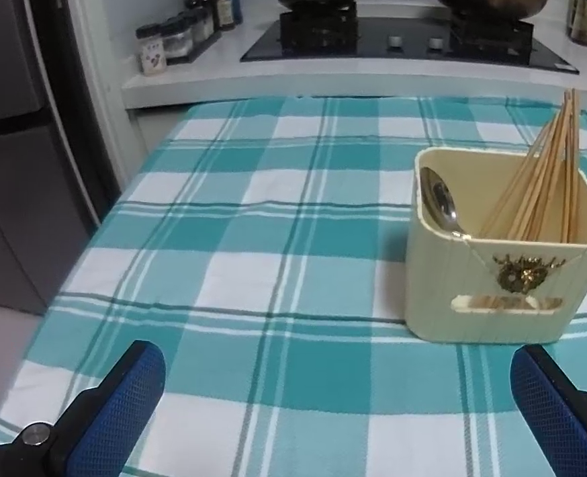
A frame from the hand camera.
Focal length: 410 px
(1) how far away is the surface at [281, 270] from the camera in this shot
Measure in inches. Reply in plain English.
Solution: From the lens, the surface at [281, 270] is about 16.9 in away.
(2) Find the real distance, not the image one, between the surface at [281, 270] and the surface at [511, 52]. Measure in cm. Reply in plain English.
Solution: The distance of the surface at [281, 270] from the surface at [511, 52] is about 77.7 cm.
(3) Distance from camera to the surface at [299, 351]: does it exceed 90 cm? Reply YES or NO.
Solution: NO
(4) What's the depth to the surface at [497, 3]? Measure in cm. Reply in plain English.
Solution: The surface at [497, 3] sits 72.4 cm from the camera.
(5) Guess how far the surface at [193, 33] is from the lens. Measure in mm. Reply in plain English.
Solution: The surface at [193, 33] sits 895 mm from the camera.
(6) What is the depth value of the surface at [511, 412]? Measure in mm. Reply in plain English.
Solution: From the lens, the surface at [511, 412] is about 280 mm away.
